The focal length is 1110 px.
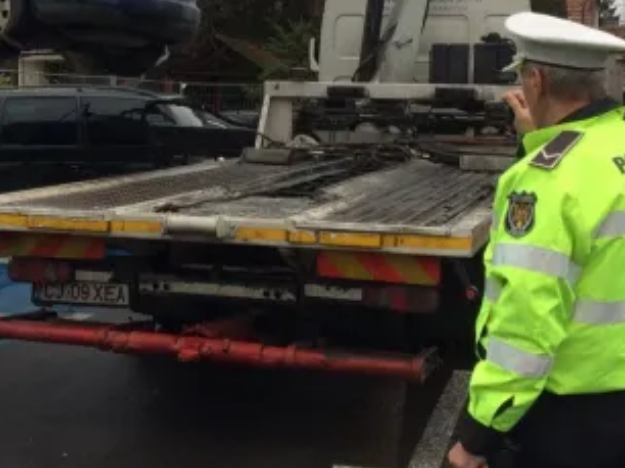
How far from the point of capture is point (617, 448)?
265 cm

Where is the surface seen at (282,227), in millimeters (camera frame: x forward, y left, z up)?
(4621, 125, 28)

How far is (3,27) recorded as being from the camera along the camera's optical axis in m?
6.42

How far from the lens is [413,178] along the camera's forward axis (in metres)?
6.67

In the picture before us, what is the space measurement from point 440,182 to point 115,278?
7.06ft

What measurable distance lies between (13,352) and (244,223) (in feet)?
10.2

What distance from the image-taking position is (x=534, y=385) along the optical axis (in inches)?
99.0

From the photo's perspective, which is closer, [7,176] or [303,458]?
[303,458]

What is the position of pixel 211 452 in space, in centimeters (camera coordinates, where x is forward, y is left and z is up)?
(531, 48, -103)

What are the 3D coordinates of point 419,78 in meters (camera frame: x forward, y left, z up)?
(9.53, -0.92, 1.34)

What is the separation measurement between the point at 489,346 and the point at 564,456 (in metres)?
0.31

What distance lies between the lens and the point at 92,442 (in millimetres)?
5407

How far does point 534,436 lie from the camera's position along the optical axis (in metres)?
2.64

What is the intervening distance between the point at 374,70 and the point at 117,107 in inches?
125

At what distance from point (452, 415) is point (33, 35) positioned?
3246mm

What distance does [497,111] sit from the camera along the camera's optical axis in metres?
8.40

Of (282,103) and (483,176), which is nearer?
(483,176)

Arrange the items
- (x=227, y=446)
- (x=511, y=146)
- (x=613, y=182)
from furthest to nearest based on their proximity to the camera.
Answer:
(x=511, y=146)
(x=227, y=446)
(x=613, y=182)

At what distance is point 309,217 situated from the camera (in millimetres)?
4749

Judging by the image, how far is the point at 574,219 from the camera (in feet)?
8.18

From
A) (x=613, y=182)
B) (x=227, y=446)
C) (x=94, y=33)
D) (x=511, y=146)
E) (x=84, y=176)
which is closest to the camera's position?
(x=613, y=182)

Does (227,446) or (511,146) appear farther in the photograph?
(511,146)

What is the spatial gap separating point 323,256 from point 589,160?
2284 millimetres
